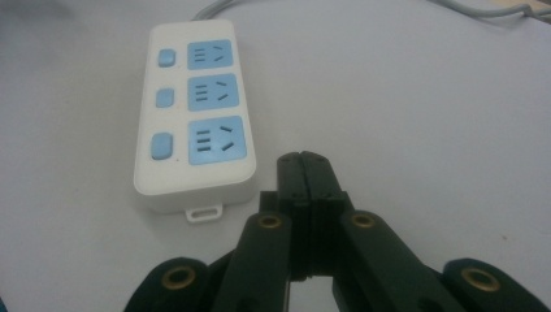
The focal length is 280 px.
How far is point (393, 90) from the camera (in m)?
0.245
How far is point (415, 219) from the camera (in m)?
0.180
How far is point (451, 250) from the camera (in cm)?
16.9
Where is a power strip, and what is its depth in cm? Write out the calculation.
Location: (194, 111)
Opposite edges: (139, 120), (248, 120)
Size in the image = 248 − 139 = 109 px
True size ≈ 7.1 cm
Distance = focal length × true size / size in the image = 280 × 7.1 / 109 = 18.2 cm
